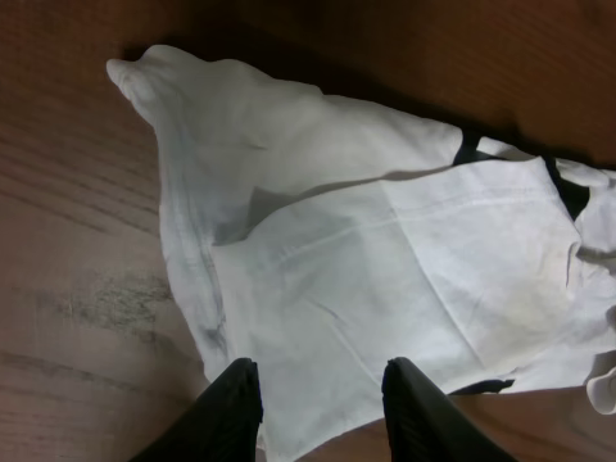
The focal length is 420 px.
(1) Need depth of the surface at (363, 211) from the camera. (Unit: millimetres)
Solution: 187
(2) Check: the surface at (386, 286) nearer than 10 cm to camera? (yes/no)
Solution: No
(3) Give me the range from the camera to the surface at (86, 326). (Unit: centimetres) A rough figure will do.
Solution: 20
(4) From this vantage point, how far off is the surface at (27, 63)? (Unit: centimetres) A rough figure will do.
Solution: 17
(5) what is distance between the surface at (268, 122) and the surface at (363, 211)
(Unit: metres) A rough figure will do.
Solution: 0.06
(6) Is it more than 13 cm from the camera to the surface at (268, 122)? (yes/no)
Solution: Yes
